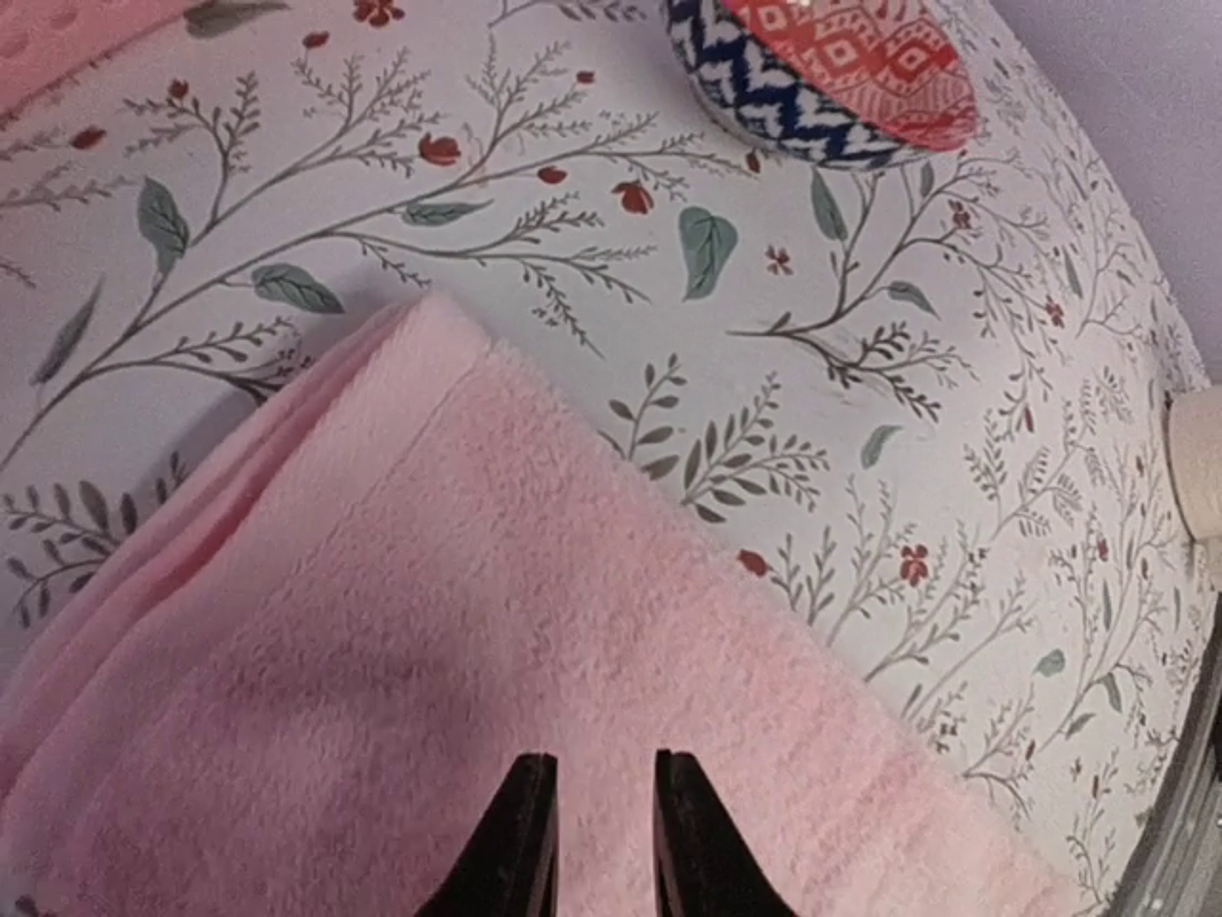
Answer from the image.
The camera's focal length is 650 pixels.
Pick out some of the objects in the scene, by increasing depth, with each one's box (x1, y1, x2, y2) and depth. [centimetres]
- pink towel: [0, 298, 1075, 917]; 10.4 cm
- blue and white bowl: [664, 0, 932, 170]; 14.9 cm

